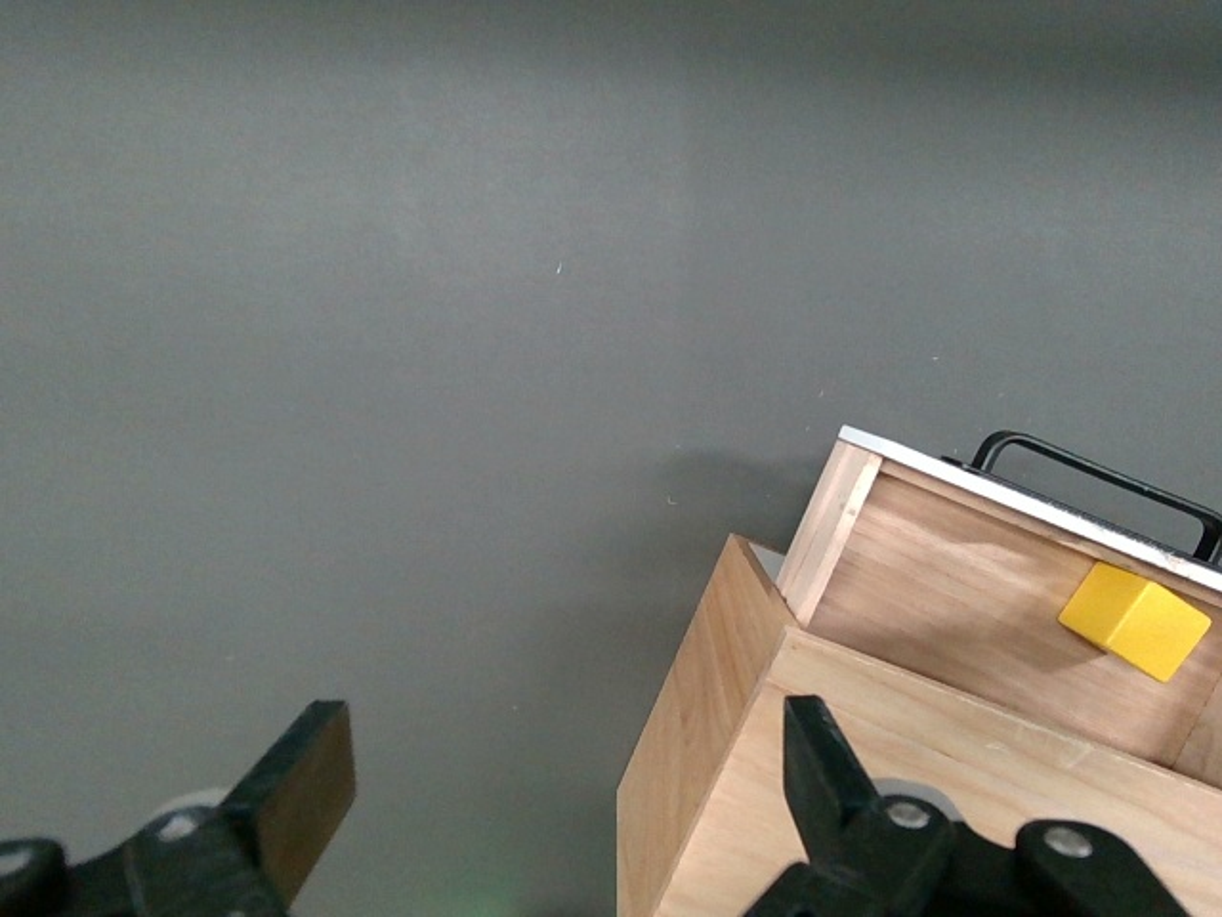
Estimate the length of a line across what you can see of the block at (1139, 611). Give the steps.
Real size ≈ 4.7 cm
Endpoints: (1114, 652), (1157, 584)
Size in pixels = √((1157 − 1114)² + (652 − 584)²) = 80 px
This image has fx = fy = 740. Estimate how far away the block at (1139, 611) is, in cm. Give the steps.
Distance = focal length × real size / size in pixels = 740 × 4.7 / 80 = 43.5 cm
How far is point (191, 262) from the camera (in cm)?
57.3
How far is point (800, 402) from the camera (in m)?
0.59
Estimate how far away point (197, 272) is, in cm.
57.4
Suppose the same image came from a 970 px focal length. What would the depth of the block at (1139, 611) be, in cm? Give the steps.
Distance = focal length × real size / size in pixels = 970 × 4.7 / 80 = 57.0 cm
